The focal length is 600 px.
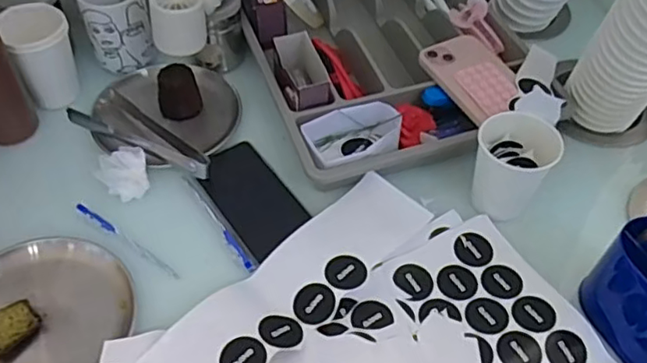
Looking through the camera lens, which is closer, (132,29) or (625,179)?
(132,29)

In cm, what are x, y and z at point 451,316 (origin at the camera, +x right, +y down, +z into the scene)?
(11.7, 12.3, 54.7)

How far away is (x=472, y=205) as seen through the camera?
63.0 centimetres

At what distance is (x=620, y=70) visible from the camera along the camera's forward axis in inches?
23.28

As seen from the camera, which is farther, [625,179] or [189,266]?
[625,179]

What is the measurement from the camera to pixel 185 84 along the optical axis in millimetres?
678

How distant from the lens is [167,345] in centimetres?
50.3

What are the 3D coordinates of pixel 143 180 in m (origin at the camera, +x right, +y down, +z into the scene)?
(-0.183, -0.001, 0.614)

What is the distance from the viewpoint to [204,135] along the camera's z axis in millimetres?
709

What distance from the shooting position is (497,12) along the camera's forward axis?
817 millimetres

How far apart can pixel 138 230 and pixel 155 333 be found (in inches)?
4.57

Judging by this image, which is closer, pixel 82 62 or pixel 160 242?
pixel 160 242

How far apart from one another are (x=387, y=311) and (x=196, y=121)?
0.32 metres

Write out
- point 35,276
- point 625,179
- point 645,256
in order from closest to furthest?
point 645,256, point 35,276, point 625,179

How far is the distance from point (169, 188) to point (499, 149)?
13.32 inches

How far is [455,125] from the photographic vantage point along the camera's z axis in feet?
2.23

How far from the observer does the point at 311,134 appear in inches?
25.90

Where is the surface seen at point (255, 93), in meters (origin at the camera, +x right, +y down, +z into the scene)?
(-0.086, -0.110, 0.756)

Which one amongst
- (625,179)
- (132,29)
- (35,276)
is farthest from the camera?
(625,179)

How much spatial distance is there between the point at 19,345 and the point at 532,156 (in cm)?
50.1

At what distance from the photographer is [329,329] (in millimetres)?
533

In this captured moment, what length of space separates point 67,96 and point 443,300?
477mm

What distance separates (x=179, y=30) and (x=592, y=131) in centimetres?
47.8
